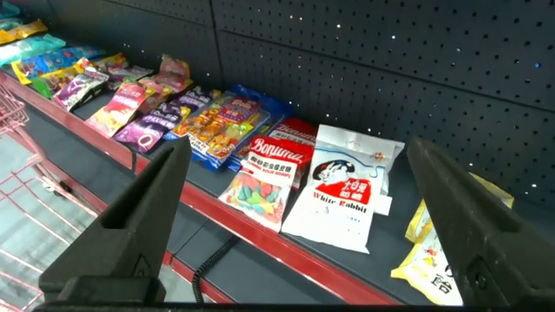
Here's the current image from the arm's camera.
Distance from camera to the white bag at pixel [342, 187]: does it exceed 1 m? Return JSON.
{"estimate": false}

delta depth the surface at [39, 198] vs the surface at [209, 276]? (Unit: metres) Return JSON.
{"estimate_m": 0.291}

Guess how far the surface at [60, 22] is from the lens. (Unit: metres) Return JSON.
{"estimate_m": 1.066}

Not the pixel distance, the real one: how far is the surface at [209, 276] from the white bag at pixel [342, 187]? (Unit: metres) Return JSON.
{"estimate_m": 0.538}

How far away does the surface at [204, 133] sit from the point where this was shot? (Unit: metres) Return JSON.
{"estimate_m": 0.601}

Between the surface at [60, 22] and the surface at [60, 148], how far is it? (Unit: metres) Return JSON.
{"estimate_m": 0.484}

